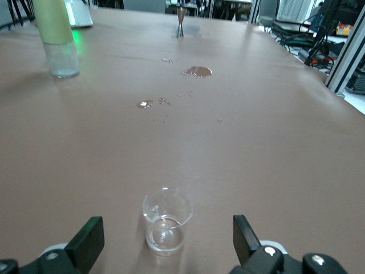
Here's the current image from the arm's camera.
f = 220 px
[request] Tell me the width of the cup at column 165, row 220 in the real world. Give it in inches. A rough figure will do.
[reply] 2 inches
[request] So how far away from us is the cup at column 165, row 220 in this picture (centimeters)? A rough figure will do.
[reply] 27 centimeters
